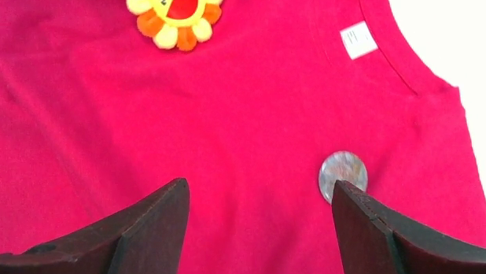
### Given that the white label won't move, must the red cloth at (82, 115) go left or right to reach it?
right

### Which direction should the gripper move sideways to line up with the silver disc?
right

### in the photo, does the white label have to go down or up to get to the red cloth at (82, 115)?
down

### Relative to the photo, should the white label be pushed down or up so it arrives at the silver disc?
down

